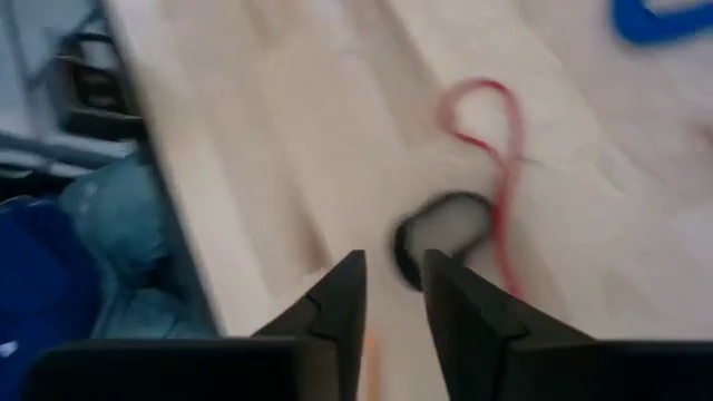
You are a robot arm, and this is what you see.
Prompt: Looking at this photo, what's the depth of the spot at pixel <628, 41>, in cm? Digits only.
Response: 14.2

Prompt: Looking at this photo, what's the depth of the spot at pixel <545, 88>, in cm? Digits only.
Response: 15.6

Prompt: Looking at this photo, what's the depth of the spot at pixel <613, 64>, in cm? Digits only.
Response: 14.6

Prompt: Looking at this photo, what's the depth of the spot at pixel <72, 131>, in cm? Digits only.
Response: 23.0

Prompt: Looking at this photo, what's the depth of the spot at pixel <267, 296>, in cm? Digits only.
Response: 21.7

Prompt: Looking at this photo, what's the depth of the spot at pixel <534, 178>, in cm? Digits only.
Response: 15.7

